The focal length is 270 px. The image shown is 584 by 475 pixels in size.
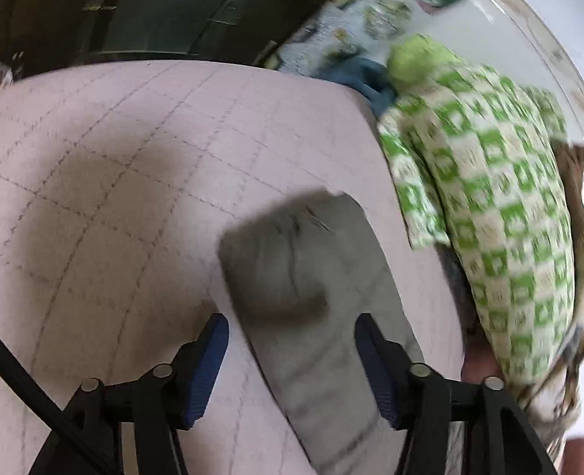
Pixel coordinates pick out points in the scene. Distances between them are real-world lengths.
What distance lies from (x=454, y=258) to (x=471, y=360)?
227 millimetres

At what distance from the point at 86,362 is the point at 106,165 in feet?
0.33

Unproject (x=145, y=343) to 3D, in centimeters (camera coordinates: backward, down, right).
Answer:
(-10.0, 4.7, -6.7)

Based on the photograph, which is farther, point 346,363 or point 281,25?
point 281,25

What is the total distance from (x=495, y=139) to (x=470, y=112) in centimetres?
4.4

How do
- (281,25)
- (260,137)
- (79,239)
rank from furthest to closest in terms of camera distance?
(281,25) > (260,137) > (79,239)

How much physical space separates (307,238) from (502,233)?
27.1 centimetres

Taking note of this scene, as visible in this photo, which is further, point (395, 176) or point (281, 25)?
point (281, 25)

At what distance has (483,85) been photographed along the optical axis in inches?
9.45

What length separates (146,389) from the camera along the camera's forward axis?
5.9 cm

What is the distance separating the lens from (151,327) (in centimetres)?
10.5

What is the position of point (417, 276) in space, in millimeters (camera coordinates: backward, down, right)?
(-292, 46, 151)

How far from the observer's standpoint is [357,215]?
0.19m

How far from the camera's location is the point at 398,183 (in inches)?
12.34

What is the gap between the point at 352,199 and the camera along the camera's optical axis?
0.20m

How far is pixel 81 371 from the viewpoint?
0.07 meters

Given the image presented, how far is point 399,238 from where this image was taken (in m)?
0.29

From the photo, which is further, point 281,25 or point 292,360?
point 281,25

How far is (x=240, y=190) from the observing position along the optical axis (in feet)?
0.56

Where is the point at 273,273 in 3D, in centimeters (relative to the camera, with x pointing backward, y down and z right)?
(-13.7, 1.9, -1.0)

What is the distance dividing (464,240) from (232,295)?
308 millimetres

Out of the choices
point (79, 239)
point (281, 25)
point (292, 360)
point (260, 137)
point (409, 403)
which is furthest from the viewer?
point (281, 25)

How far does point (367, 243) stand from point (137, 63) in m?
0.23
